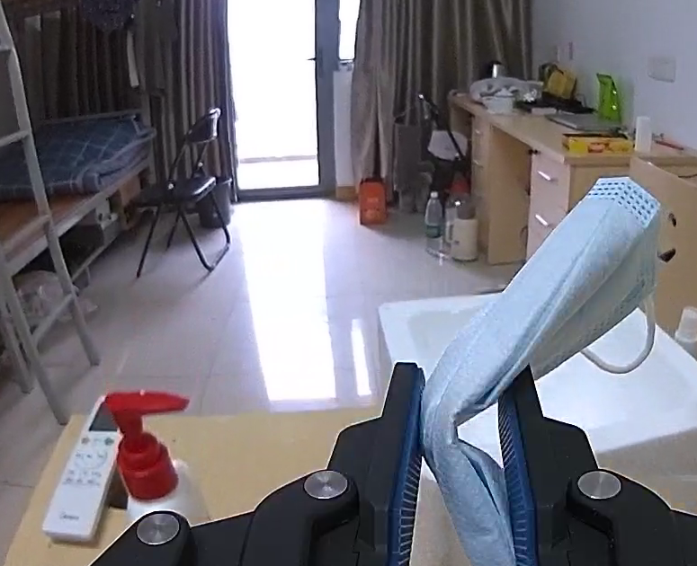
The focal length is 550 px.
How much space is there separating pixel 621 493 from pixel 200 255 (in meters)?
2.796

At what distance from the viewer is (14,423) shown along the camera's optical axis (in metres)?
1.590

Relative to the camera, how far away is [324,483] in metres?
0.084

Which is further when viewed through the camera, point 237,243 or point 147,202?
point 237,243

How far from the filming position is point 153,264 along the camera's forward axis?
2835mm

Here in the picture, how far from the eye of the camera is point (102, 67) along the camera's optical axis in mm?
3249

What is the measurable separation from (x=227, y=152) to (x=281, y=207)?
1.738 ft

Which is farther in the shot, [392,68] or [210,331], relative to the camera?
[392,68]

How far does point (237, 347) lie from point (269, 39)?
90.17 inches

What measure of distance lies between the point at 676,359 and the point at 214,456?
0.386 m

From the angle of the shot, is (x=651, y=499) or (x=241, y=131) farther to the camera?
(x=241, y=131)

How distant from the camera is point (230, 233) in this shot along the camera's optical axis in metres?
3.241

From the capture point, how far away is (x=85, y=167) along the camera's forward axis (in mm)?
2680

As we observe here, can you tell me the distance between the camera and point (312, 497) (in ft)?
0.265

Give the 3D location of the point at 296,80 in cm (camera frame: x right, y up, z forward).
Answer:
(-38.6, 134.3, 355.2)

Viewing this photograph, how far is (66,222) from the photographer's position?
7.352 feet

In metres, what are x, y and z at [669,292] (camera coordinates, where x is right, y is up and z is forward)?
(0.642, -0.029, 0.985)
